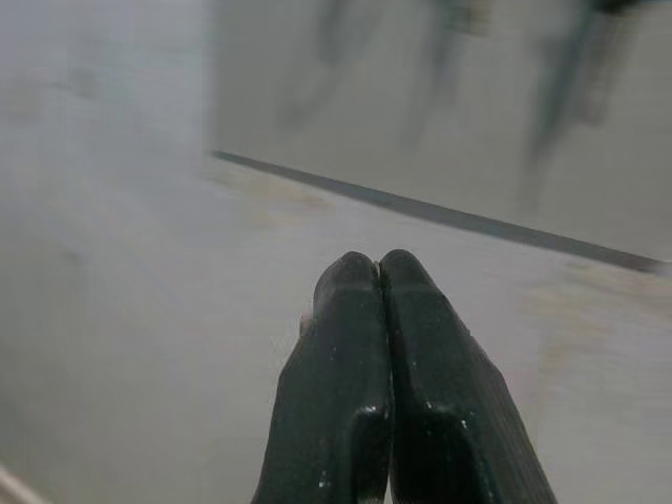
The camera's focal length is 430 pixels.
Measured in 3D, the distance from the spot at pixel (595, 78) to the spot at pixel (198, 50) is 0.265 m.
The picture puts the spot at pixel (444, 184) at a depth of 0.268 m.
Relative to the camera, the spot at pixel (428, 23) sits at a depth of 0.239 m.
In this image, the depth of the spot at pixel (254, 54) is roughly 0.298 m.
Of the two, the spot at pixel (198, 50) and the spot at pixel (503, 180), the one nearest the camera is the spot at pixel (503, 180).
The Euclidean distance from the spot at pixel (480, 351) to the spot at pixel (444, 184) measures 0.214 m.
